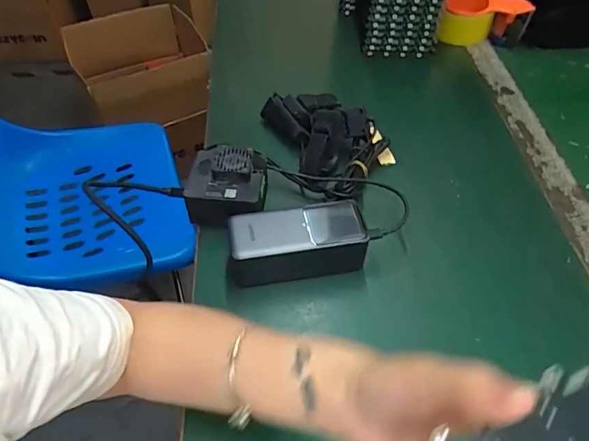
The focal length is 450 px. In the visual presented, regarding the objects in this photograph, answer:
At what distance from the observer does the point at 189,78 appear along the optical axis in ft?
4.185

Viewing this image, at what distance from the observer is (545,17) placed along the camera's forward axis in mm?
710

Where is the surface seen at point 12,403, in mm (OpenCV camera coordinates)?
(-155, 101, 245)

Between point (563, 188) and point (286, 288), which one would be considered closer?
point (286, 288)

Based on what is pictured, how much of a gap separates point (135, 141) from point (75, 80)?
1.320 metres

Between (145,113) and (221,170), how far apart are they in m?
1.054

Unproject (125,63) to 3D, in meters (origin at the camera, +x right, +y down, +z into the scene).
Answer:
(-0.602, -0.555, 1.633)

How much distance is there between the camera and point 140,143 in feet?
3.382

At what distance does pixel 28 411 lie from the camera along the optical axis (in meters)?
0.260

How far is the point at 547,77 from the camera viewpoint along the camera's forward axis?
0.693m

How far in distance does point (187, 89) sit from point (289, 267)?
3.410 ft

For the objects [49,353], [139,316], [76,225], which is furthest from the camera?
[76,225]

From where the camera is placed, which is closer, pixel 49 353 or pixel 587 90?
pixel 49 353

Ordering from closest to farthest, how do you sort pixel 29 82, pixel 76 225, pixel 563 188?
1. pixel 563 188
2. pixel 76 225
3. pixel 29 82

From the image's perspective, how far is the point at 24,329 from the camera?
0.836ft

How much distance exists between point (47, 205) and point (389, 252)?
0.799m

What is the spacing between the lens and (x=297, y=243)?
414 millimetres

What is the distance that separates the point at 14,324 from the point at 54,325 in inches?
1.30

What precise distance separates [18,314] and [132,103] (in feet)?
4.048

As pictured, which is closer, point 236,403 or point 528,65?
point 236,403

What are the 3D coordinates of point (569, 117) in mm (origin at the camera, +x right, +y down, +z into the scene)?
(377, -141, 624)

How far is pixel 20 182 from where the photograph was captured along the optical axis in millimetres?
980

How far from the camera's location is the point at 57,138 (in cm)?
101.8
